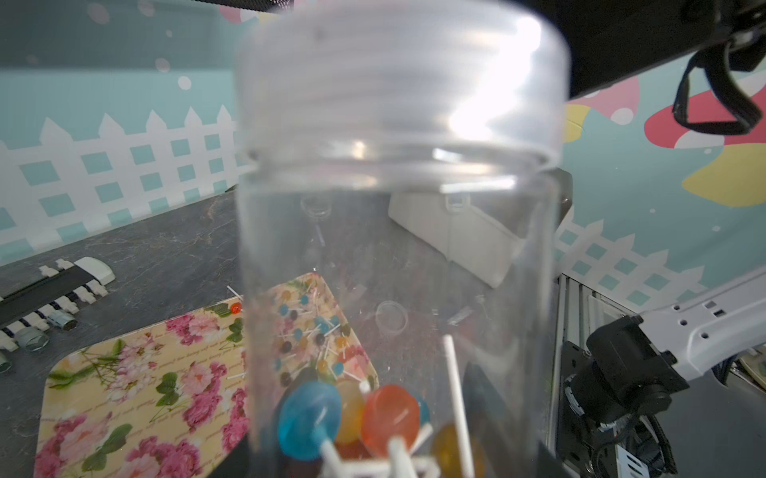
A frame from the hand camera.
Horizontally, the floral tray at 145,414 is offset from the gripper to the left.
The fingertips would draw even with the floral tray at 145,414 after a forward move of 8 centimeters.
The tool-frame vertical offset from the gripper line to the floral tray at 145,414 comes out to 16 centimeters down.
